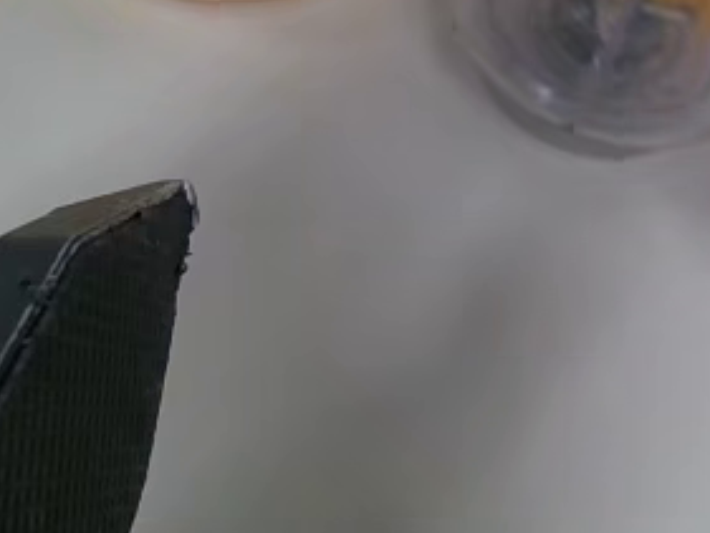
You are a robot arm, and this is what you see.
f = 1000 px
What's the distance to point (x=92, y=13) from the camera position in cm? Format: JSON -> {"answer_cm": 28}
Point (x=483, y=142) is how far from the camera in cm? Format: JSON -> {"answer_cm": 27}
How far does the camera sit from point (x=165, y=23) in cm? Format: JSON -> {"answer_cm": 28}
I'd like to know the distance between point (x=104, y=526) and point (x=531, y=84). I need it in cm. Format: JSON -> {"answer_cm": 21}
